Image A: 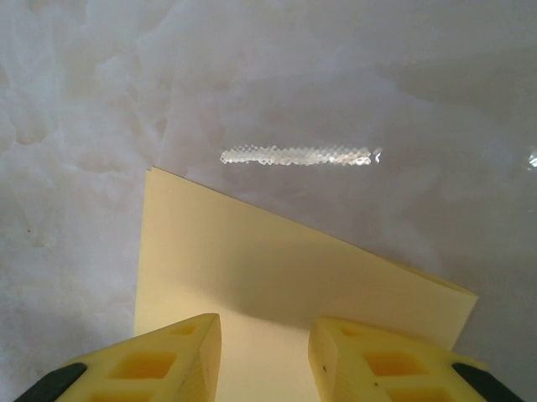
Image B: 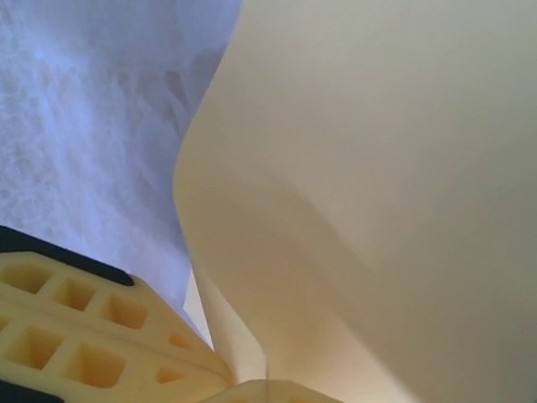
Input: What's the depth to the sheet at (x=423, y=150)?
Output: 8.1 cm
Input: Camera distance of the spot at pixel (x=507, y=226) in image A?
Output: 6.6 cm
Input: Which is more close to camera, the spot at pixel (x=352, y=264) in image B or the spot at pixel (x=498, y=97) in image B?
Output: The spot at pixel (x=498, y=97) in image B
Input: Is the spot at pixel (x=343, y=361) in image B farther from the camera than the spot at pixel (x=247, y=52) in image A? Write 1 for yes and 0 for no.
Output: 1
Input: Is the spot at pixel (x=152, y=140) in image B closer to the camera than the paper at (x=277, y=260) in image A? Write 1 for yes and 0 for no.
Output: 0
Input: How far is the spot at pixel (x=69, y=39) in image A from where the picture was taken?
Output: 10.5 cm
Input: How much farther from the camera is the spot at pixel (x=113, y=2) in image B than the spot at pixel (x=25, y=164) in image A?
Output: 2.9 cm
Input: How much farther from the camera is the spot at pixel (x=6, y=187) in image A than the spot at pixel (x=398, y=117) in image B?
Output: 5.5 cm
